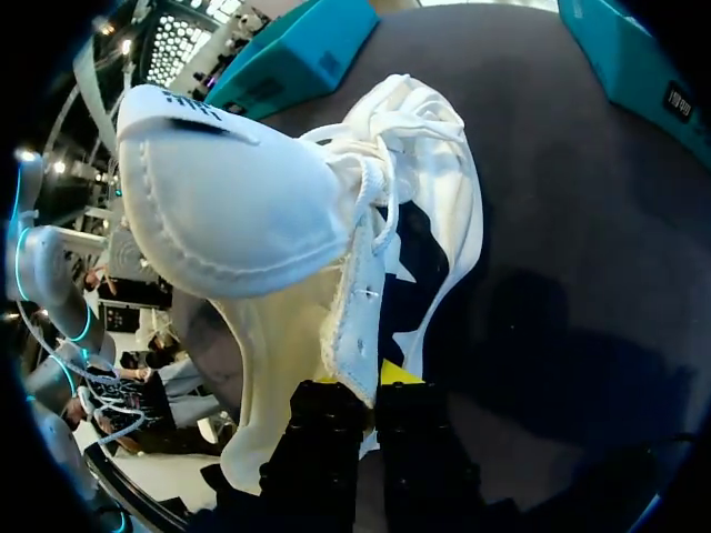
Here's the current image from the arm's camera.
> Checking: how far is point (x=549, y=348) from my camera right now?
Point (x=549, y=348) is at a depth of 14.2 cm.
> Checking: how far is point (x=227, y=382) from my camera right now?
Point (x=227, y=382) is at a depth of 35.6 cm.
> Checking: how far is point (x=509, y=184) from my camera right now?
Point (x=509, y=184) is at a depth of 17.1 cm.
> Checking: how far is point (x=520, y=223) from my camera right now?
Point (x=520, y=223) is at a depth of 16.5 cm.
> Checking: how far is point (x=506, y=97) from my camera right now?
Point (x=506, y=97) is at a depth of 17.1 cm.
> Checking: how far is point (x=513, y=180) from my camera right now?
Point (x=513, y=180) is at a depth of 16.9 cm.
